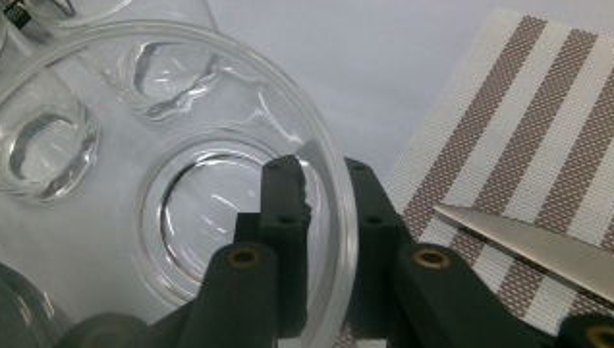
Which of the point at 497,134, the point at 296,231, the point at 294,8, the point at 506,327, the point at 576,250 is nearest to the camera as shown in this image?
the point at 506,327

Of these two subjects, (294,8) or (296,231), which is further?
(294,8)

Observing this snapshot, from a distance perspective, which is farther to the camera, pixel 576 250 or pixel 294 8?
pixel 294 8

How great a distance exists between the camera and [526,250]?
0.168m

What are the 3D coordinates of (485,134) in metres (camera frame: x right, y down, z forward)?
(0.080, -0.018, 0.194)

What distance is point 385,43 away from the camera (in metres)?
0.228

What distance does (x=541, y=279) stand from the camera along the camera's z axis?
16.5 cm

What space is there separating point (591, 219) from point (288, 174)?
0.136 m

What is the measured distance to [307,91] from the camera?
0.734 feet

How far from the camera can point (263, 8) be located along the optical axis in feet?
0.846

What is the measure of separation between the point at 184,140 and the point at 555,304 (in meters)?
0.155

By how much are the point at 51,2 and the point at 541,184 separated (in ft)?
0.757

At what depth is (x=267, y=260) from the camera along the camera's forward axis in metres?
0.072

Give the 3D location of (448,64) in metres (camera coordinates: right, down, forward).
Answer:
(0.071, -0.055, 0.214)

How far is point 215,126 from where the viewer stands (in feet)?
0.558

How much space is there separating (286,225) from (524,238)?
0.128m

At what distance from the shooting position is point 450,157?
0.631 ft

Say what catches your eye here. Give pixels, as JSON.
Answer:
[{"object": "tumbler", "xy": [109, 225]}]
